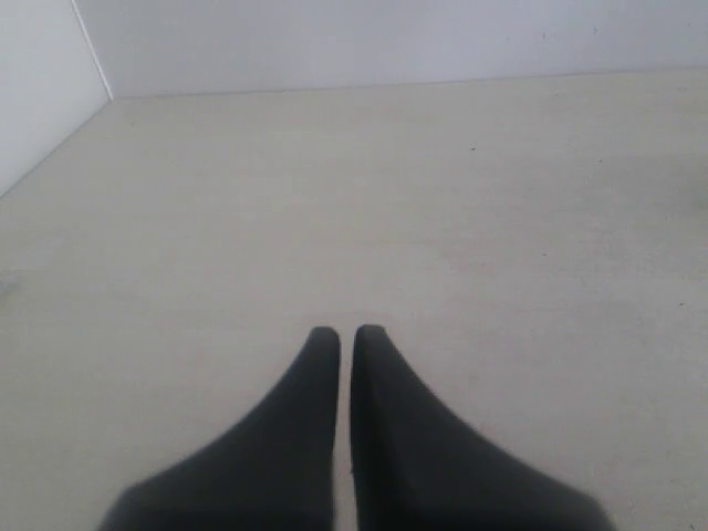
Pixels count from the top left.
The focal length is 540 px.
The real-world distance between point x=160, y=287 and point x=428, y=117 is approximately 32.3 cm.
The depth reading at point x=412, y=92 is 63.4 cm.
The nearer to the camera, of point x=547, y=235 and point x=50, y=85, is point x=547, y=235.
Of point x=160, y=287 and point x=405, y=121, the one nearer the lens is point x=160, y=287.
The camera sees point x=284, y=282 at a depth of 38.9 cm.
